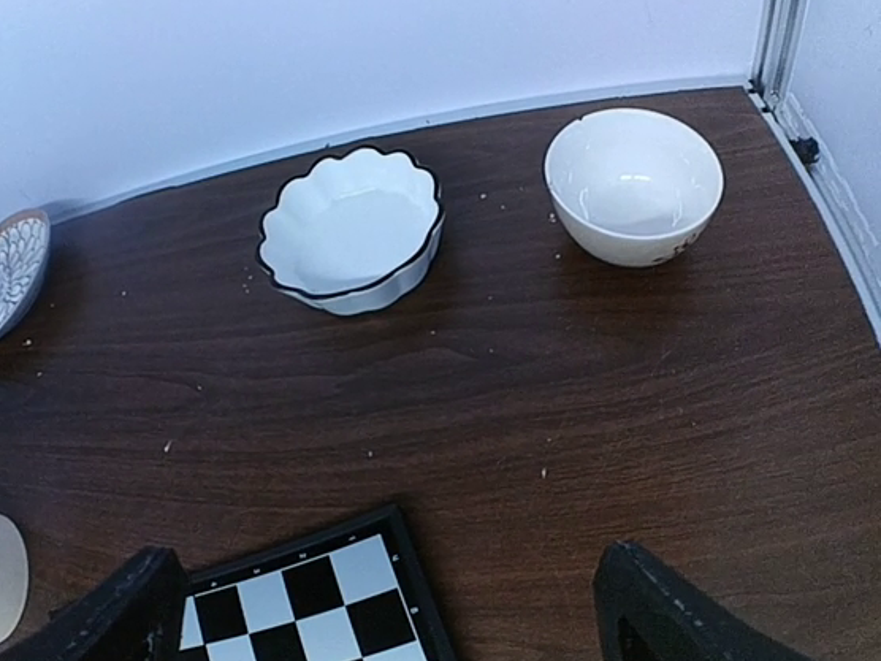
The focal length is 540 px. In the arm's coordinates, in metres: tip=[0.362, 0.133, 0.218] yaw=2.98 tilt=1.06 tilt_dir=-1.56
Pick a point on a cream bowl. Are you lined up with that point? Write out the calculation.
Cream bowl: at (633, 176)
Going straight down, the gripper lands at: (499, 608)
Error right in the image ≈ 0.134 m
Error up in the image ≈ 0.266 m
Image right, in the arm's axes = (cos(yaw), sin(yaw)) = (cos(2.98), sin(2.98)) = (-0.987, 0.161)
Image up, in the arm's axes = (-sin(yaw), cos(yaw)) = (-0.161, -0.987)
Move = error right × image right + error up × image up = 0.134 × (-0.987, 0.161) + 0.266 × (-0.161, -0.987) = (-0.175, -0.241) m
Goal = tip + move = (0.362, 0.133) + (-0.175, -0.241) = (0.187, -0.108) m
Length of the move = √((-0.175)² + (-0.241)²) = 0.298 m
Lined up (within 0.02 m)? 0.298 ≥ 0.02, so no
